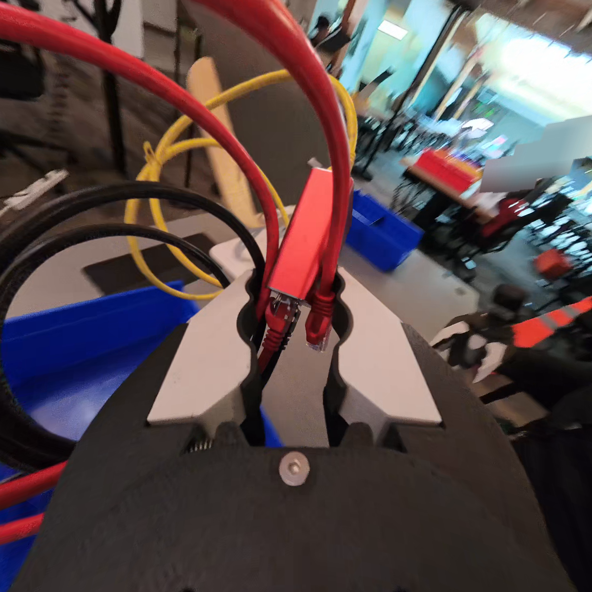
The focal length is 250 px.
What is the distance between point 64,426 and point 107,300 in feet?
0.497

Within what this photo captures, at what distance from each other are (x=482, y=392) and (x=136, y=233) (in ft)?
6.881

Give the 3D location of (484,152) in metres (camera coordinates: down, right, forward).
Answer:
(-2.718, 3.562, 4.693)

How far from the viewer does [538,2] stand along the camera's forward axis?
403.5cm

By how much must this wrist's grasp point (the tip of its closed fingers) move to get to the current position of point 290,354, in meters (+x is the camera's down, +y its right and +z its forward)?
(0.125, -0.010, 0.315)

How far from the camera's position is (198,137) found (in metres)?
1.485

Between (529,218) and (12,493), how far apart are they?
9.648 feet

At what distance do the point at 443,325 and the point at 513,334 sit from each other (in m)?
0.252

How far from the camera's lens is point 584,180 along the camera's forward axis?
437.6 centimetres

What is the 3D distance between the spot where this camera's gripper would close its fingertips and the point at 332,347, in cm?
38.9

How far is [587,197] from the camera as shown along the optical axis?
452.7cm

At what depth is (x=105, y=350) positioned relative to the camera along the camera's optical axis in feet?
1.146

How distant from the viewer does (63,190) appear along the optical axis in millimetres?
1457

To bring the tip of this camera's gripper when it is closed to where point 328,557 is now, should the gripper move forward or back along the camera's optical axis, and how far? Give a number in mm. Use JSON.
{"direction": "back", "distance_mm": 113}

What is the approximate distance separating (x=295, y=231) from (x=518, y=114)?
7.390 metres

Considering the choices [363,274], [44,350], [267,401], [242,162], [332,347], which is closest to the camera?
[242,162]

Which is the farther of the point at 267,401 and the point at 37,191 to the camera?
the point at 37,191

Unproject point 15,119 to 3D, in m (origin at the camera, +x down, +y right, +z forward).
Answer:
(-1.247, -1.979, 1.754)

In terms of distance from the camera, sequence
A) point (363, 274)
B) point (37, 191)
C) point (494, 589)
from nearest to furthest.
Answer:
1. point (494, 589)
2. point (363, 274)
3. point (37, 191)

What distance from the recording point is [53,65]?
252.8 cm

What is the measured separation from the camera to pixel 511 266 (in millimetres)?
3747

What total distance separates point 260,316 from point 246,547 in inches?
3.62

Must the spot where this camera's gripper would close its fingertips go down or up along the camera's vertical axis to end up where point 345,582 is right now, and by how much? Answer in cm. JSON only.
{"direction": "down", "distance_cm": 5.8}

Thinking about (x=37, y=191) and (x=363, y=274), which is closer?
(x=363, y=274)

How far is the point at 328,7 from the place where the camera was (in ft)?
16.352

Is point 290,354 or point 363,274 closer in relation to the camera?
point 290,354

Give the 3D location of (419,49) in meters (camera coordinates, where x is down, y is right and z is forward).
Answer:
(-4.494, 2.248, 4.522)
